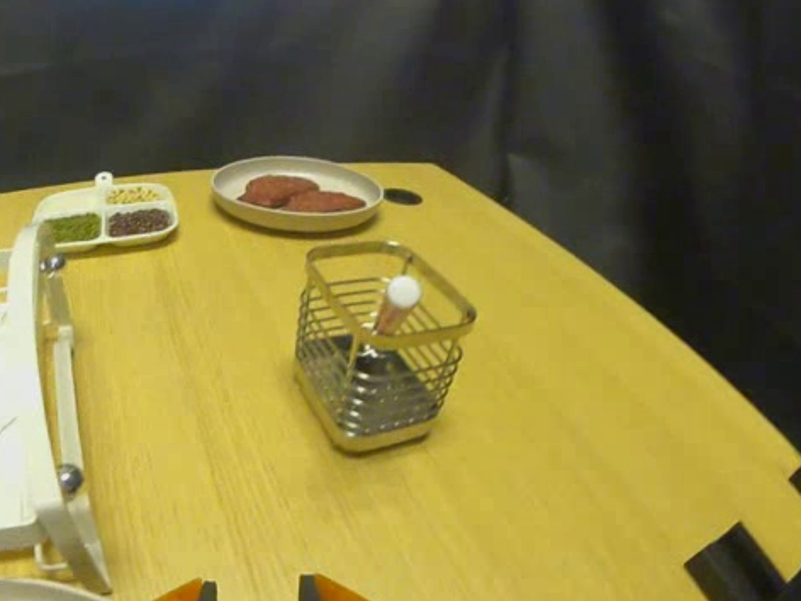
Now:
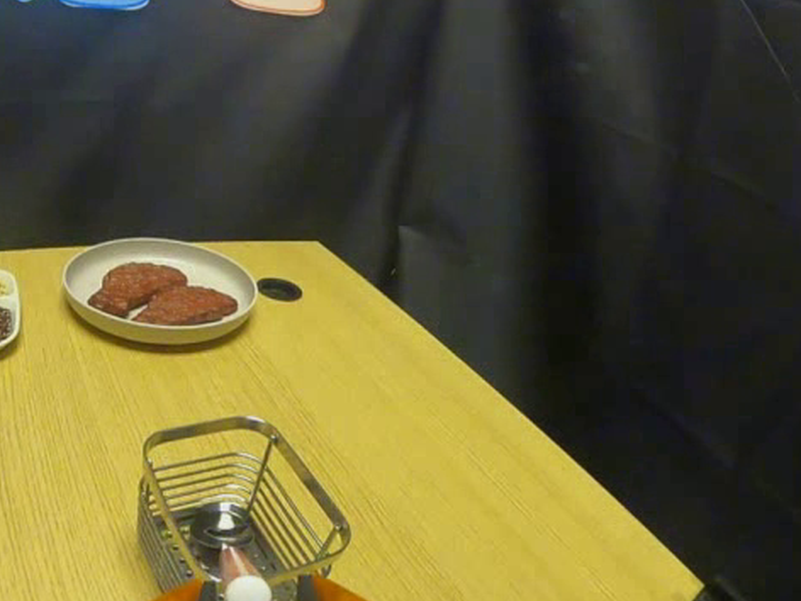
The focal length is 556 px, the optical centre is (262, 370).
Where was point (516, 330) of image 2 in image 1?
[625, 241]
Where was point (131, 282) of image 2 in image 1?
[271, 188]
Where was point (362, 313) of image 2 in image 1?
[479, 216]
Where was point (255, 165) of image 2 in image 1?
[370, 102]
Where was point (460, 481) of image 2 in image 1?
[569, 339]
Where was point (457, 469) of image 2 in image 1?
[566, 330]
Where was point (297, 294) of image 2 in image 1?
[419, 200]
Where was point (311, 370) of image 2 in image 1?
[435, 256]
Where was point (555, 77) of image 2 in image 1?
[632, 13]
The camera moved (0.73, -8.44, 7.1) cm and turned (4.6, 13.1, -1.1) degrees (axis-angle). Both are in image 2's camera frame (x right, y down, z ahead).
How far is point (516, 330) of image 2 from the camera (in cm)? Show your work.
Match in image 1: (625, 241)
Lens distortion: too large to triangulate
Depth ≈ 91.8 cm
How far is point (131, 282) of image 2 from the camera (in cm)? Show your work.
Match in image 1: (271, 188)
Lens distortion: too large to triangulate
Depth ≈ 54.2 cm
